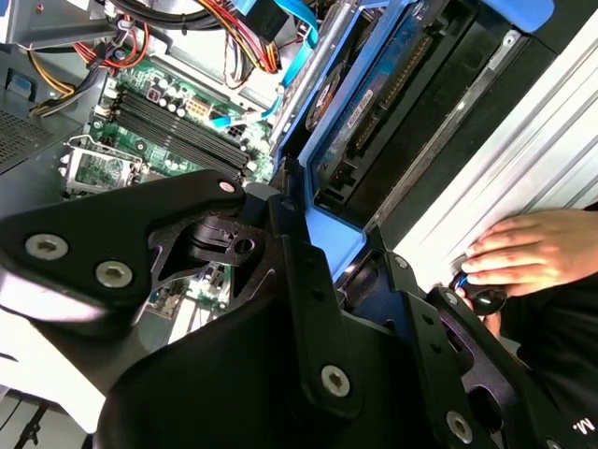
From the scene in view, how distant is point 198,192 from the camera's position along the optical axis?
0.10m

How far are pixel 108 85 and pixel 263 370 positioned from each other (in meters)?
0.35

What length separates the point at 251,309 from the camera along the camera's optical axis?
0.264ft

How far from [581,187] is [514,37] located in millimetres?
315

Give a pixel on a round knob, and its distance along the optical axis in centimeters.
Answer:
(484, 299), 43.5 centimeters

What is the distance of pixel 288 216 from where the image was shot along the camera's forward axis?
11.4 centimetres

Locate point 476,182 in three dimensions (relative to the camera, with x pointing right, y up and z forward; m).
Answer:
(0.201, 0.044, 0.412)

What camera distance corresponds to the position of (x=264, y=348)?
7.2 centimetres

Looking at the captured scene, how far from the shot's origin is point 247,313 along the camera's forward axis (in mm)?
78

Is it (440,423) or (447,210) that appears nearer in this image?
(440,423)

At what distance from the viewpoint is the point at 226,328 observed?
72mm

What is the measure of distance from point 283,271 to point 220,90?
305 mm

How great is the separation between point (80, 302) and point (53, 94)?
0.38 meters

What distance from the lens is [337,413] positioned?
6.0cm

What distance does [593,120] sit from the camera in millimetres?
376

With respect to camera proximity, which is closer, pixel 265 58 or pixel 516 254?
pixel 265 58

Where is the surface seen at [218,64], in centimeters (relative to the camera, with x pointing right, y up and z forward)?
(-7.4, 14.7, 34.1)

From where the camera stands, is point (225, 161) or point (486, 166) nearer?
point (225, 161)
